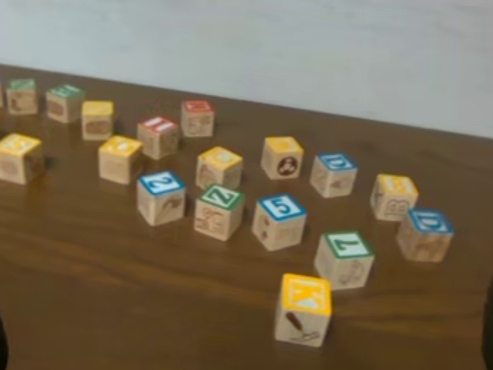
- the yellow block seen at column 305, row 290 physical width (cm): 3
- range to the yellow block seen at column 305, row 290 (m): 0.30
